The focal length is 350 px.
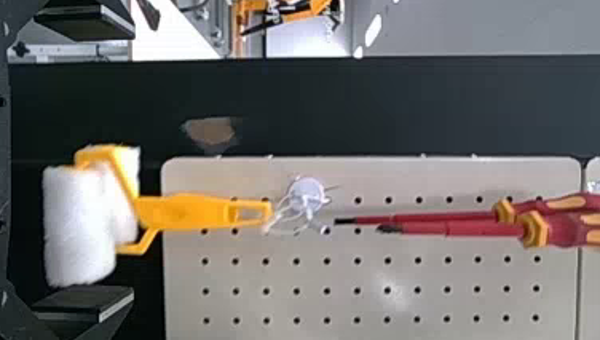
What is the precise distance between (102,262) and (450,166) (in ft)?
0.999

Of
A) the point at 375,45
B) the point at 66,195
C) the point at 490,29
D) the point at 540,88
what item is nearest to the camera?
the point at 66,195

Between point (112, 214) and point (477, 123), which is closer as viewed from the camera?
point (112, 214)

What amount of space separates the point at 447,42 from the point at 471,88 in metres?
4.224

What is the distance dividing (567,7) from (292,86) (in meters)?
4.054

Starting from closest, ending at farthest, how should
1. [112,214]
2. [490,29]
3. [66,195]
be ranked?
[66,195] < [112,214] < [490,29]

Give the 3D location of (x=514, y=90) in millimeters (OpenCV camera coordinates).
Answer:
(224, -83, 355)

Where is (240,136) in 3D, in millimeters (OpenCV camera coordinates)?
(-63, -35, 363)

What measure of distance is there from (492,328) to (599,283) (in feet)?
0.368

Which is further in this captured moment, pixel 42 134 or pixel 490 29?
pixel 490 29

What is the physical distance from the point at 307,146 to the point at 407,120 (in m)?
0.108

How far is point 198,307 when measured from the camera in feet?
1.100

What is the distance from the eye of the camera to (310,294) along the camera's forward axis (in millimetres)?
334

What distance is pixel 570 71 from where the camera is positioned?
35.4 centimetres

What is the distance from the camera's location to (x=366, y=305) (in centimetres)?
33.5

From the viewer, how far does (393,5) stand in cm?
485.4

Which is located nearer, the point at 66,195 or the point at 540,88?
the point at 66,195

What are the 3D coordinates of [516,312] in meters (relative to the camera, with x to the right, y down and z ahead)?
(0.211, 0.139, 0.336)

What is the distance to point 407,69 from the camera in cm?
35.6

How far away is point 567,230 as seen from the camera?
22.4 centimetres

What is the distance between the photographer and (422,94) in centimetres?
35.7

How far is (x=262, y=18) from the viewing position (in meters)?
5.120

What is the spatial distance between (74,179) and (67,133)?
0.553ft
